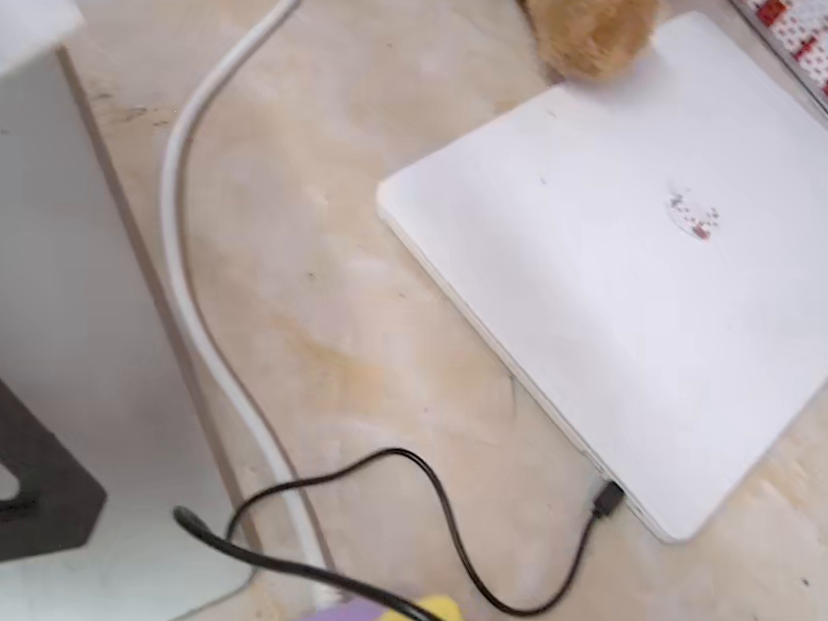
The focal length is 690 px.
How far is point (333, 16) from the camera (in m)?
0.411
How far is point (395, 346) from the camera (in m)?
0.325
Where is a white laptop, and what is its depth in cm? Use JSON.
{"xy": [661, 233], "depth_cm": 37.6}
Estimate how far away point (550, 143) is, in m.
0.385
